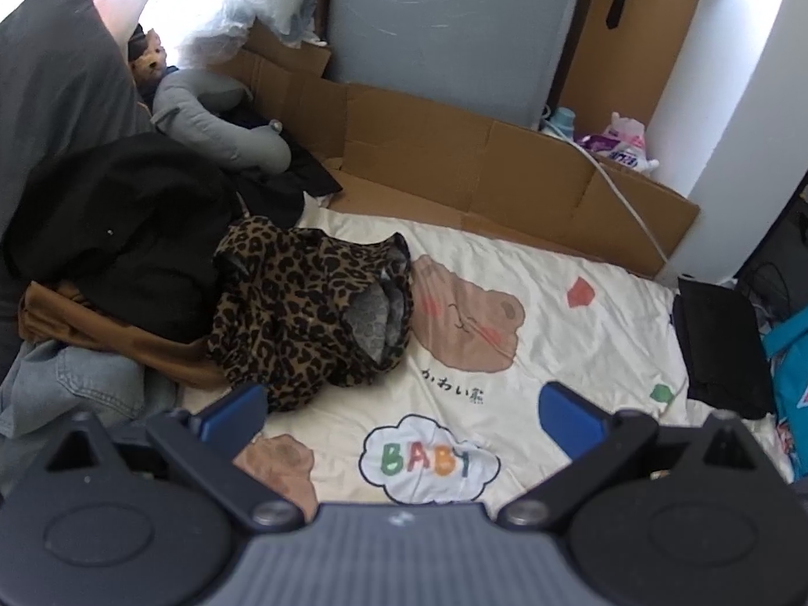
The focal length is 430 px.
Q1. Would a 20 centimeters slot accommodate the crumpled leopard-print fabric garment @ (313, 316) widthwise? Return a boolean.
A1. False

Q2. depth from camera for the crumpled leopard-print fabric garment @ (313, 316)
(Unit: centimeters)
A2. 53.4 centimeters.

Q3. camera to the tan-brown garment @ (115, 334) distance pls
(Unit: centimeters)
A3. 40.3 centimeters.

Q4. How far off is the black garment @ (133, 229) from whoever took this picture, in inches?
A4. 18.4 inches.

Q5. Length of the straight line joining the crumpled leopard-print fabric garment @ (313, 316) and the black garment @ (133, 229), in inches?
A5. 10.5 inches.

